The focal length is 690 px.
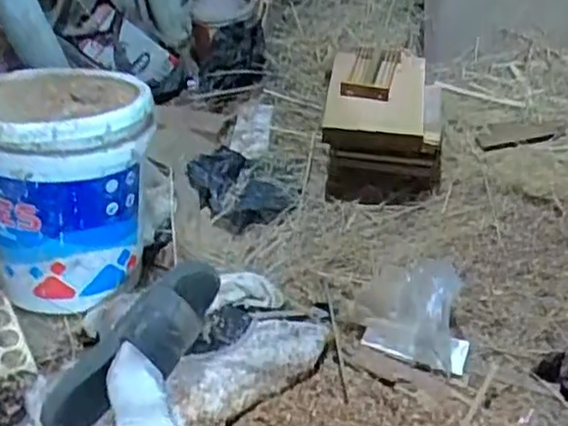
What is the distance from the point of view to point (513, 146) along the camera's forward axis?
1577 millimetres

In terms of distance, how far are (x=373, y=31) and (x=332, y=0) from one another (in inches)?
5.40

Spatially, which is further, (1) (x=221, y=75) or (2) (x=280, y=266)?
(1) (x=221, y=75)

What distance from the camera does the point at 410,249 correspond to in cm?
127.4

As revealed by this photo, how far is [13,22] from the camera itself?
3.778 feet

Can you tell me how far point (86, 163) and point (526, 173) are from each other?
936 mm

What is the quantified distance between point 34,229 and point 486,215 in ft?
2.714

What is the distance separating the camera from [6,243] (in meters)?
1.077

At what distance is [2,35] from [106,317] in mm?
511

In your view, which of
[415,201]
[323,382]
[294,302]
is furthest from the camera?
[415,201]

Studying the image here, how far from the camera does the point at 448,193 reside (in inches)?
55.50

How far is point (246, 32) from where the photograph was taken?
1551 mm

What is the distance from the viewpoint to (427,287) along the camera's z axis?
105.8 centimetres

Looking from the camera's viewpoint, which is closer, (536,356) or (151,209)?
(536,356)

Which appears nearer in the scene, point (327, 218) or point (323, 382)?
point (323, 382)

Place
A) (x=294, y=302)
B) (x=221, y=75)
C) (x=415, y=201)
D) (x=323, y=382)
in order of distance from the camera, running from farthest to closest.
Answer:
1. (x=221, y=75)
2. (x=415, y=201)
3. (x=294, y=302)
4. (x=323, y=382)

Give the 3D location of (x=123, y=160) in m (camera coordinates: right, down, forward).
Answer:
(-0.241, -0.080, 1.041)

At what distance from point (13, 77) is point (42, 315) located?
38.7 centimetres

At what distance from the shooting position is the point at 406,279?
1.054 meters

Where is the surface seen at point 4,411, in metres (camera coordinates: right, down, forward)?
(-0.363, 0.258, 0.895)

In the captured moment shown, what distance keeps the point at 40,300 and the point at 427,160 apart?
0.764 meters

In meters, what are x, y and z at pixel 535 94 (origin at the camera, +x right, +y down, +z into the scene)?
(0.621, -0.293, 1.698)

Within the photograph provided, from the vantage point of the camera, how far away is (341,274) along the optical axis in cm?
120.7
